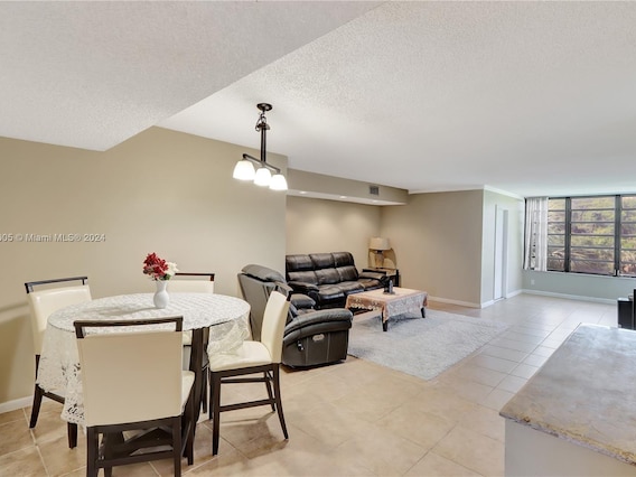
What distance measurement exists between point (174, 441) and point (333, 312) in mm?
2058

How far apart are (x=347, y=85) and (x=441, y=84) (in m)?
0.62

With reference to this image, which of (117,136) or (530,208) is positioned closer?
(117,136)

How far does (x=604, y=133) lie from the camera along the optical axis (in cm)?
320

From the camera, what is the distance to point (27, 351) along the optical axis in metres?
2.74

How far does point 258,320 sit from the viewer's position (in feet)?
12.1

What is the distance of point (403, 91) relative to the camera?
2.36m

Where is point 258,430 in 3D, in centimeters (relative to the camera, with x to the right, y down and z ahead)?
(-43, 137, 244)

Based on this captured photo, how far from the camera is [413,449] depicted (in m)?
2.24

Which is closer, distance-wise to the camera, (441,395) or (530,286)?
(441,395)

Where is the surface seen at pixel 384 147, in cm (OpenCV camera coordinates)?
(78, -106, 394)

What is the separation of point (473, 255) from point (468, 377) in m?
3.90

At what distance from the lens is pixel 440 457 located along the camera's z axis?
2.16 m

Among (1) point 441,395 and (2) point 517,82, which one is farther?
(1) point 441,395

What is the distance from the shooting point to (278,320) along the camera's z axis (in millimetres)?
2399

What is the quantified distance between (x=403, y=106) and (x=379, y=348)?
2862 millimetres

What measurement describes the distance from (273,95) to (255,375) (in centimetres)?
260

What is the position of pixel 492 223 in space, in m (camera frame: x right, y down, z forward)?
(3.65, -0.32, 7.09)

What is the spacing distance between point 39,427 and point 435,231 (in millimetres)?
6909

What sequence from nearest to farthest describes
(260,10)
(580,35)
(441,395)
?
(260,10) → (580,35) → (441,395)

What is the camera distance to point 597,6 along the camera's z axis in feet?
4.71

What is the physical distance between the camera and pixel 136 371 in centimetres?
167

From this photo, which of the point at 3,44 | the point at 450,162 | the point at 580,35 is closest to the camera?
the point at 3,44
